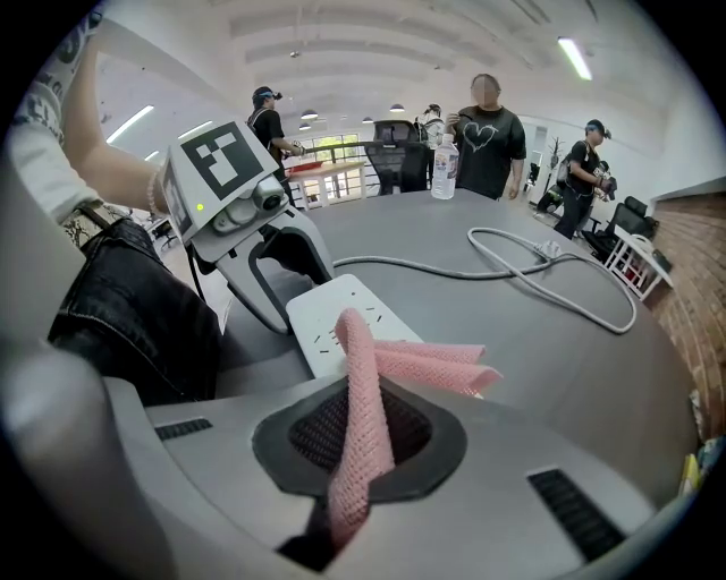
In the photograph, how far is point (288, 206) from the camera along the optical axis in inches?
6.62

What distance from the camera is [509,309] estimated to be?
176mm

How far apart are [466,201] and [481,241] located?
30.2 cm

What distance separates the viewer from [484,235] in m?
0.315

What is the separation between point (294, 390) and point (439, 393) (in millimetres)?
73

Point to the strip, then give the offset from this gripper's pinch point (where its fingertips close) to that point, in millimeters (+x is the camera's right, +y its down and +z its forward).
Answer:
[323, 322], offset (-30, -22, 45)

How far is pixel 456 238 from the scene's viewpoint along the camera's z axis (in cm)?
30.5

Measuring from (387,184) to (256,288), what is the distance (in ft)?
5.154

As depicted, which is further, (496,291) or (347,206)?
(347,206)

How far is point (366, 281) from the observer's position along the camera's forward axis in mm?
232

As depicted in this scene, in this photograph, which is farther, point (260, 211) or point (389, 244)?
point (389, 244)

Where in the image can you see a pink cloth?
(380,361)

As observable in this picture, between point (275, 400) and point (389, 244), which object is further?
point (389, 244)

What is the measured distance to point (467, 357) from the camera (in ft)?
0.384

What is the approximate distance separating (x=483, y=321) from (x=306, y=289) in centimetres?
22.6

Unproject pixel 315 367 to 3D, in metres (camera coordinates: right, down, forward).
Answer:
(-0.038, 0.061, 0.122)

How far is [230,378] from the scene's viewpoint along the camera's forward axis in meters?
0.137

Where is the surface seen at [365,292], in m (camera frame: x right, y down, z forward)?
(0.001, 0.005, 0.174)

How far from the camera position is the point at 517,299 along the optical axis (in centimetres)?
18.6
